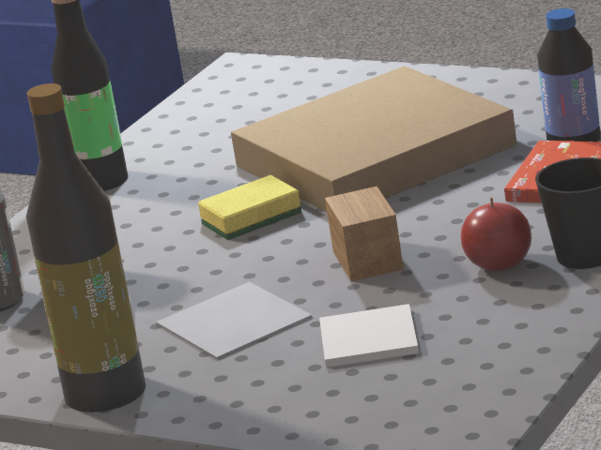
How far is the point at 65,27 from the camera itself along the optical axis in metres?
2.645

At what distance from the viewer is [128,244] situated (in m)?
2.574

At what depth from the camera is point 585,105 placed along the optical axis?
102.79 inches

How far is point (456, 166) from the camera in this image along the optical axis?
2623 mm

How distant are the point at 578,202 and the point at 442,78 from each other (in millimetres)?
563

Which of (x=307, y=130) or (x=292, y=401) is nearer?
(x=292, y=401)

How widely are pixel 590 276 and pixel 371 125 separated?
39.4 centimetres

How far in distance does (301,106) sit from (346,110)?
0.056 meters

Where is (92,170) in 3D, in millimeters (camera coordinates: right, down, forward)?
(-225, -60, 2698)

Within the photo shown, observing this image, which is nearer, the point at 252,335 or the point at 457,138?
the point at 252,335

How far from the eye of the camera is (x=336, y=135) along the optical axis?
2.647 m

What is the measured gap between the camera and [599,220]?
2.345m

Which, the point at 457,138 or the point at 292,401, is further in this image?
the point at 457,138

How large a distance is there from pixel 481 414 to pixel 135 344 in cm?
32.9

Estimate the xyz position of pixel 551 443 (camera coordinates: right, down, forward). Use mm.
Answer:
(338, 295, 3348)

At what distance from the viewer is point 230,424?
2196 millimetres

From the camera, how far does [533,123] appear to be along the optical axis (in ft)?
8.882
